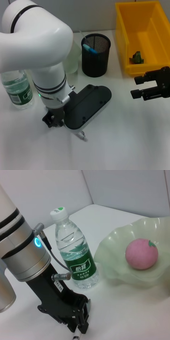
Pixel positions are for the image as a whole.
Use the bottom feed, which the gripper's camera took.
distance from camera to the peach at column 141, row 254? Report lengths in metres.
0.422m

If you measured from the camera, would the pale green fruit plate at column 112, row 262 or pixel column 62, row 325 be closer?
pixel column 62, row 325

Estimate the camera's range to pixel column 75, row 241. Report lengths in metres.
0.407m

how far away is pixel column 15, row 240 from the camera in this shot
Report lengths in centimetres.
24.9cm

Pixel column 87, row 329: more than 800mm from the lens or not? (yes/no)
no

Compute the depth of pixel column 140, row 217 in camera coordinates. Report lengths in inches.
25.9in

